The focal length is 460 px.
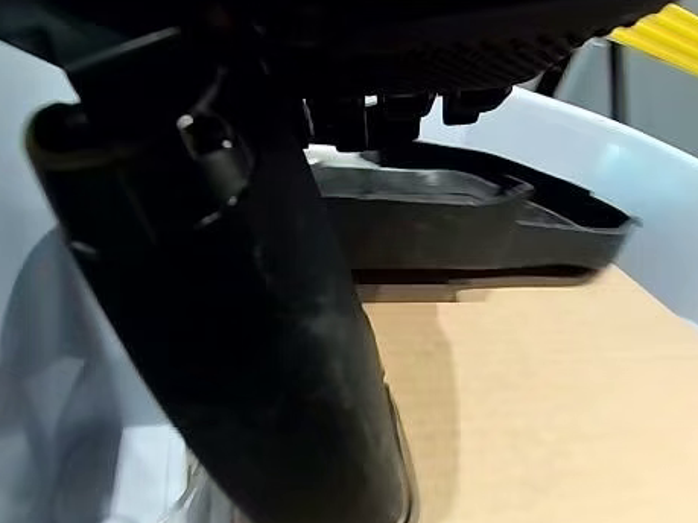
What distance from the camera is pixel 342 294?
0.245 ft

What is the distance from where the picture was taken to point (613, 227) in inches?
8.84

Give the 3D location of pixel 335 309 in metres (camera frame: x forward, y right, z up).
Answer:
(0.073, -0.002, -0.008)

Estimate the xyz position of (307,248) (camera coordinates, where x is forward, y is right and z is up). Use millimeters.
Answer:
(67, -6, 2)

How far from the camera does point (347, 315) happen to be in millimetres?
76

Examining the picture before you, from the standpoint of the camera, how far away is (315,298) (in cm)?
7.0

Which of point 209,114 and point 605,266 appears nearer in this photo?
point 209,114

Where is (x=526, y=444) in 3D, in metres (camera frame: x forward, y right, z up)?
(0.145, 0.057, -0.058)

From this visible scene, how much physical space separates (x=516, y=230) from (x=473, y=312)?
0.135 feet

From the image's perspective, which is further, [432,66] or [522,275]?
[522,275]

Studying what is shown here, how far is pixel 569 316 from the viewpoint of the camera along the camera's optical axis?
201mm

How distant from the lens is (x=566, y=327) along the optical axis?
195 mm

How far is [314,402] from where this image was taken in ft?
0.24

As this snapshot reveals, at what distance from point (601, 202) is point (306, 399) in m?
0.23

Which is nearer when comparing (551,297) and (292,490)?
(292,490)

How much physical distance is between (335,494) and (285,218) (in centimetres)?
5.3

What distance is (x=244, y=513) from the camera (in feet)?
0.28

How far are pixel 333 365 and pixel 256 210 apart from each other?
2.9cm

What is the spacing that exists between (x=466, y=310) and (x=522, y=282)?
44 mm

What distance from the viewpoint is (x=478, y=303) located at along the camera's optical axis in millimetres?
193

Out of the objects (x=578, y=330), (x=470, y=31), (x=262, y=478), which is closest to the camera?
(x=470, y=31)

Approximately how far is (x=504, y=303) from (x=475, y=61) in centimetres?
15.1

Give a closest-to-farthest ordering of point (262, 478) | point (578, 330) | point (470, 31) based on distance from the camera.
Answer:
point (470, 31)
point (262, 478)
point (578, 330)
